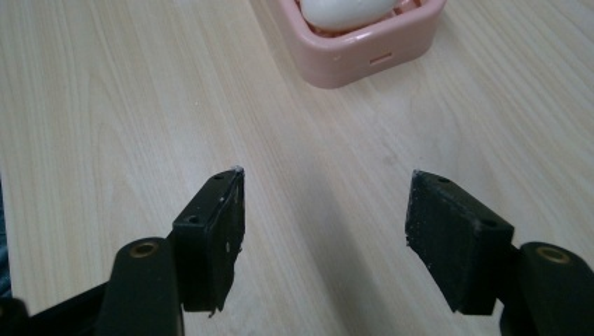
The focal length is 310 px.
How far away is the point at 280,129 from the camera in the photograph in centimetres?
17.6

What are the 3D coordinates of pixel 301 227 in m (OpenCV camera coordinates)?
(0.003, 0.030, 0.158)

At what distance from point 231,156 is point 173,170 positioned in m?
0.04

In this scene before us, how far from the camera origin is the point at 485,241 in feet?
0.22

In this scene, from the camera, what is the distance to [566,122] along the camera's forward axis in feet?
0.52

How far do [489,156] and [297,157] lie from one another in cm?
10.1

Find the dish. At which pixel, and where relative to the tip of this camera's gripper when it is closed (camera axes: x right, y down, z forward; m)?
(364, 42), offset (0.026, -0.072, 0.042)

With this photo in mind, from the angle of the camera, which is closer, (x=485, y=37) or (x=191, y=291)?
(x=191, y=291)

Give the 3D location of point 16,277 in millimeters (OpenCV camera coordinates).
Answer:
(-153, 60, 166)

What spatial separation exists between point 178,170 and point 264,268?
74 millimetres

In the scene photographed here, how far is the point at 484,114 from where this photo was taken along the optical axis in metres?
0.17

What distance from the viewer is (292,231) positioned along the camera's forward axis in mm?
158

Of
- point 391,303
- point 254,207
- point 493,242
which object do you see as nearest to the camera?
point 493,242

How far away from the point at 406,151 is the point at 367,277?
0.227ft

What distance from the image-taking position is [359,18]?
6.04 inches

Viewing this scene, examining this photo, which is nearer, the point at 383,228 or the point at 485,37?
the point at 383,228

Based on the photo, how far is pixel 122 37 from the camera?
20.8cm

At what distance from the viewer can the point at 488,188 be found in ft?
0.51
